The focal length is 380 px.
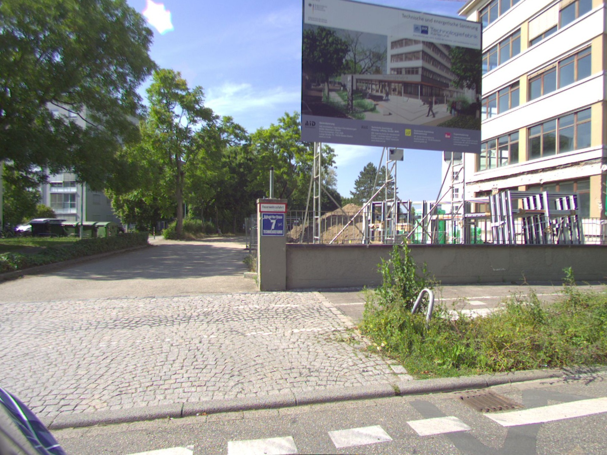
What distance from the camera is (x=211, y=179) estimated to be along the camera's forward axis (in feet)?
128

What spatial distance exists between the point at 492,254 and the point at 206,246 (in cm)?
2155

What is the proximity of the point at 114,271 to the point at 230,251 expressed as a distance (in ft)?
37.8

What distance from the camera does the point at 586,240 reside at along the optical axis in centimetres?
1143

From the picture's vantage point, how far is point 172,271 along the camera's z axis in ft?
38.9

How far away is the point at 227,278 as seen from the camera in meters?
10.2

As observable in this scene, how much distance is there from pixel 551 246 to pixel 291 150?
25.6 meters

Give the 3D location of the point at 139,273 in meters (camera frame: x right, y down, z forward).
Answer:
(-4.75, 1.31, 11.21)

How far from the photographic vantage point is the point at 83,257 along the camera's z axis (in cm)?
1487

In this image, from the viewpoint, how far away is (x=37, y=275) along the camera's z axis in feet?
34.8

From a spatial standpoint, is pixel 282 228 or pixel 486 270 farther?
pixel 486 270

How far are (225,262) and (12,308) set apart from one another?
8638 millimetres

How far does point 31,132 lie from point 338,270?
14929 millimetres

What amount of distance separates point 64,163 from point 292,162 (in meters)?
21.8

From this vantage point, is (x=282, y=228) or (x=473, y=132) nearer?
(x=282, y=228)

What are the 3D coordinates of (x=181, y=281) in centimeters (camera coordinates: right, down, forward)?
(-308, 133, 981)

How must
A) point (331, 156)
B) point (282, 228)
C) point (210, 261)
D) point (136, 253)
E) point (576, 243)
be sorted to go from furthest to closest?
point (331, 156)
point (136, 253)
point (210, 261)
point (576, 243)
point (282, 228)

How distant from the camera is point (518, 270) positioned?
31.5ft

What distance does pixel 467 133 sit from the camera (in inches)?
391

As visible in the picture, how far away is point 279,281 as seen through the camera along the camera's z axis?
27.1 feet

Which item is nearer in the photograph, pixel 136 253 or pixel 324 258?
pixel 324 258

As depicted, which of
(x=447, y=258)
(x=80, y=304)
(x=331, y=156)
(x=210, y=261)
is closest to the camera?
(x=80, y=304)

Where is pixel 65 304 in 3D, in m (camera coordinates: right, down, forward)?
(-4.22, 1.33, 6.95)
